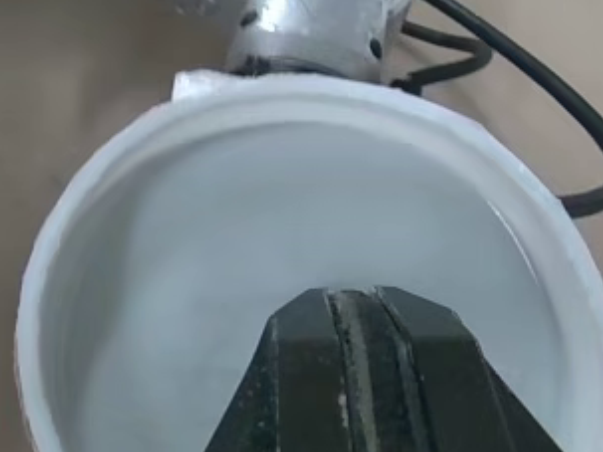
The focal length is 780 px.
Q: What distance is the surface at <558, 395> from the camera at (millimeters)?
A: 101 millimeters
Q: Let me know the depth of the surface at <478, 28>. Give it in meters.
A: 0.270 meters
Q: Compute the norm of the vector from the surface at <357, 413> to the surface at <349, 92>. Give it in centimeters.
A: 5.3 centimeters
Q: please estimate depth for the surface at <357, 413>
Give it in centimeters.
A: 6.6 centimeters
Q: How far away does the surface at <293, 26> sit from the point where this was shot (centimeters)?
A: 20.5 centimeters
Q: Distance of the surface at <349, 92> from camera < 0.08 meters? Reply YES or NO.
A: NO
